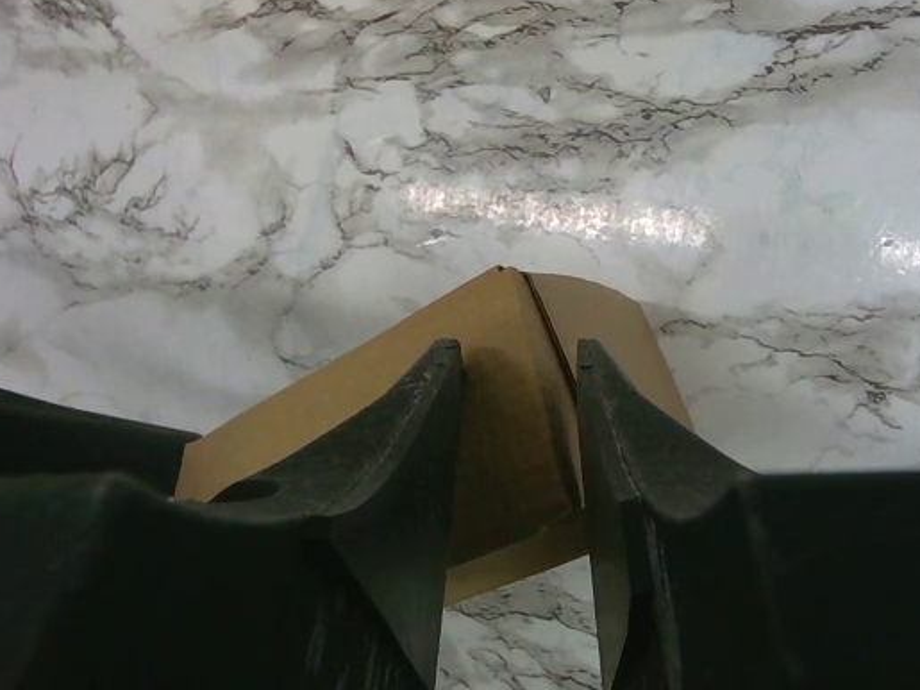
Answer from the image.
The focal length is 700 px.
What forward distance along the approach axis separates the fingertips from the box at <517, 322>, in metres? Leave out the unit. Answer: 0.007
